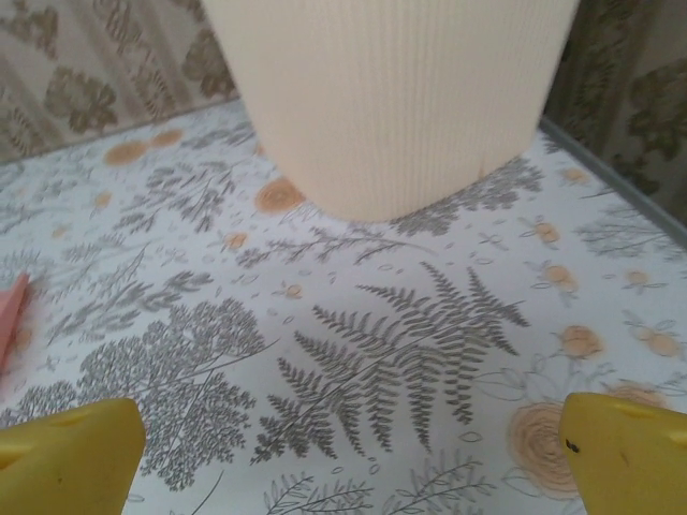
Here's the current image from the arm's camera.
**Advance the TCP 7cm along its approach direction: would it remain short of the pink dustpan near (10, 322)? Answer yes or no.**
yes

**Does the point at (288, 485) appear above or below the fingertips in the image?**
below

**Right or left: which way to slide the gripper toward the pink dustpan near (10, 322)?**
left

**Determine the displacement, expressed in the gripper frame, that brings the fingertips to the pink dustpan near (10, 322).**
21.3cm to the left, 7.6cm down and 15.2cm forward

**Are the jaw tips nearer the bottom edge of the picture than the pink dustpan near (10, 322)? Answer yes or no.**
yes

